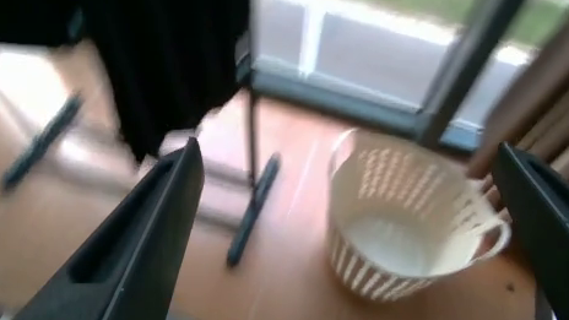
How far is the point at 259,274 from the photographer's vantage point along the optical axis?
116.2 cm

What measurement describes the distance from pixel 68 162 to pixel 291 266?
79.4 cm

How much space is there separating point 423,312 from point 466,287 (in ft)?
0.572

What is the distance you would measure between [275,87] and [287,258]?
64.4 cm

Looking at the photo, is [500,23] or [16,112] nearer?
[500,23]

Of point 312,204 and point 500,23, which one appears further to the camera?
point 312,204

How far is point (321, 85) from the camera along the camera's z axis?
59.96 inches

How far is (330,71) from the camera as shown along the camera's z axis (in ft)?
4.948

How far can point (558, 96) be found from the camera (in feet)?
3.041

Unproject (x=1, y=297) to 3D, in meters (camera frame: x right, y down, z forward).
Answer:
(-0.744, 0.363, 1.073)

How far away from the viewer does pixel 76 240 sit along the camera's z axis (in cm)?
118.1

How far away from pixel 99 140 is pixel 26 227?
0.346 m

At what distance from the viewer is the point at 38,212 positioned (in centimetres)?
122.1

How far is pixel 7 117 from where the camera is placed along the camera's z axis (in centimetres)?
140.5

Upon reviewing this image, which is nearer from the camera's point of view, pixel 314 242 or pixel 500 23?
pixel 500 23

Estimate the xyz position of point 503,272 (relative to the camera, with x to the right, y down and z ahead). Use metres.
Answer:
(0.718, 0.371, 1.225)

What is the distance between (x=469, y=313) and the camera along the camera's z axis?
1.147 m

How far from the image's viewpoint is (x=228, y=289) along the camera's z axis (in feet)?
3.711

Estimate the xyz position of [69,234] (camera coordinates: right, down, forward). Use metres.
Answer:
(-0.628, 0.220, 1.188)

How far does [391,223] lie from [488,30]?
60.8 cm

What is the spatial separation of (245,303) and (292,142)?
1.891 ft
